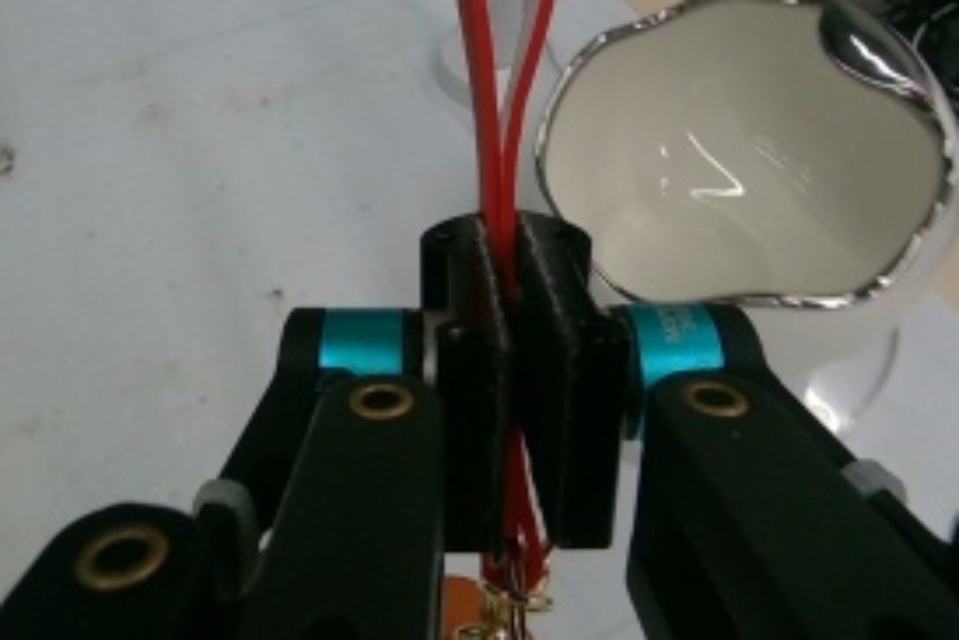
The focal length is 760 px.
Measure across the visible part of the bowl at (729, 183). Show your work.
True size ≈ 12.9 cm
Opposite edges: (564, 68), (943, 258)
Apparent size = √((943 − 564)² + (258 − 68)²) = 424 px
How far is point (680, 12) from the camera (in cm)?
27.3
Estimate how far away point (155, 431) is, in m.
0.274
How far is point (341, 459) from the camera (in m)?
0.063
